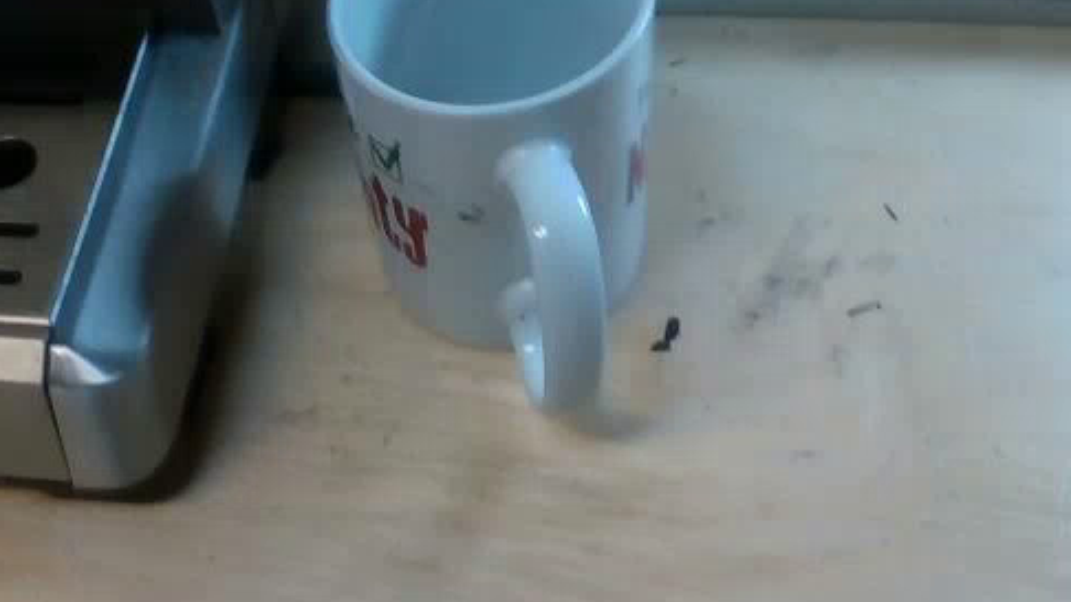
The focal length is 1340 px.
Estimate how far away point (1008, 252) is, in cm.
39.6
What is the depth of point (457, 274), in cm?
36.9
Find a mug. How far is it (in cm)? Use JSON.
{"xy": [481, 115], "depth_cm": 31.7}
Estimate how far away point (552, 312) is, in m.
0.32
